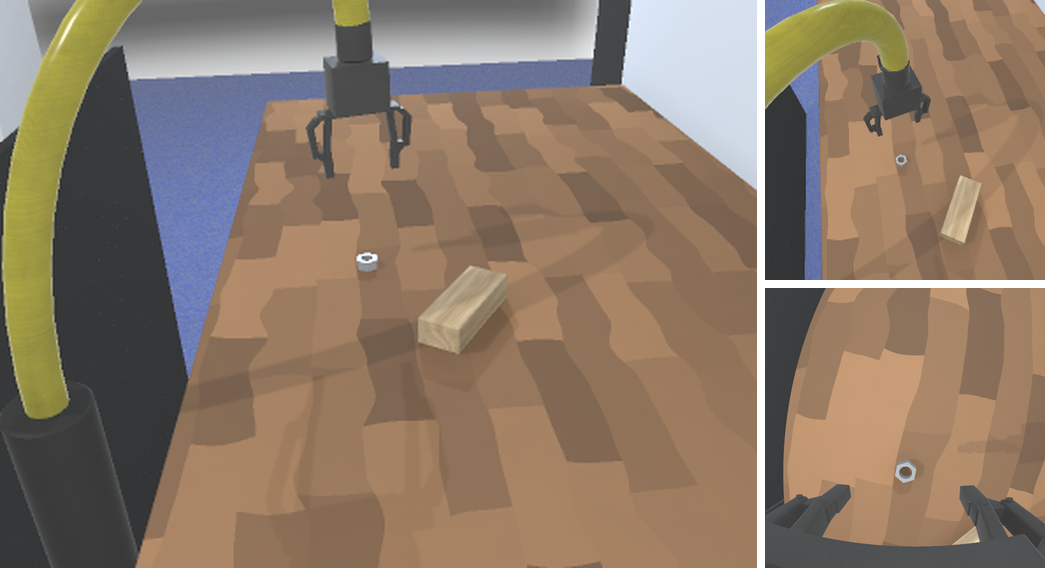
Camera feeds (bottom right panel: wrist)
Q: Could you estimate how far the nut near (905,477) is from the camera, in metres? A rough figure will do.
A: Roughly 0.24 m.
